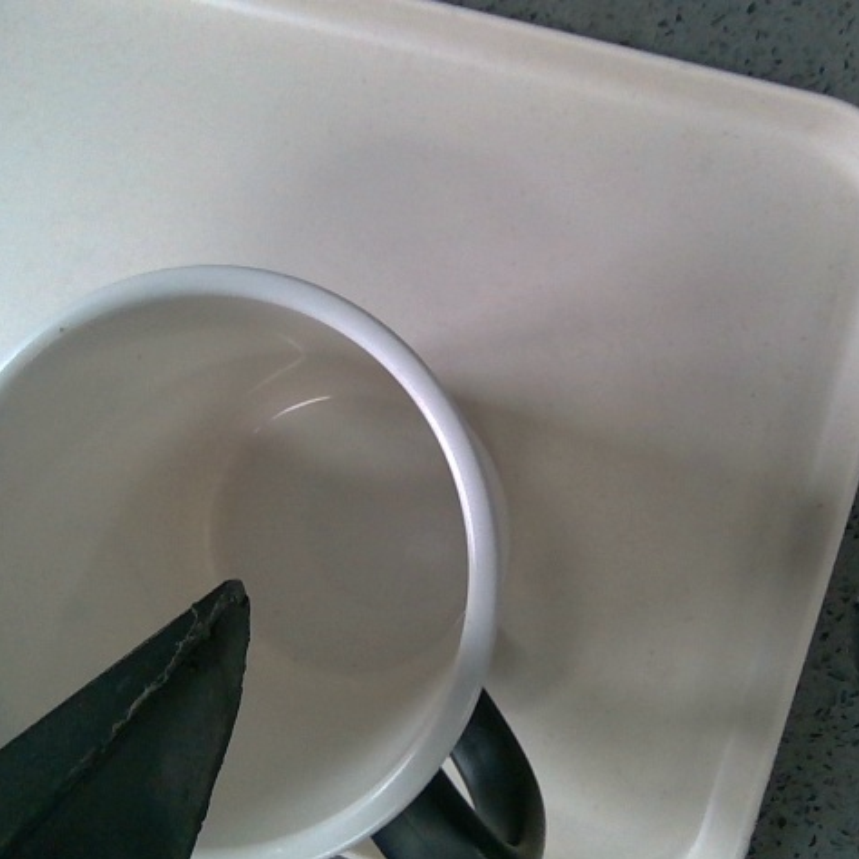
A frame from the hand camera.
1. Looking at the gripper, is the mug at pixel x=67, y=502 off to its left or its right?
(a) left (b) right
(a) left
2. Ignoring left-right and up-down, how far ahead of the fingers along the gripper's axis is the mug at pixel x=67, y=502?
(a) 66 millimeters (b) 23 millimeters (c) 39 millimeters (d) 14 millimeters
(c) 39 millimeters
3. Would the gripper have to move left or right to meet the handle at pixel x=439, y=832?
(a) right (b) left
(b) left
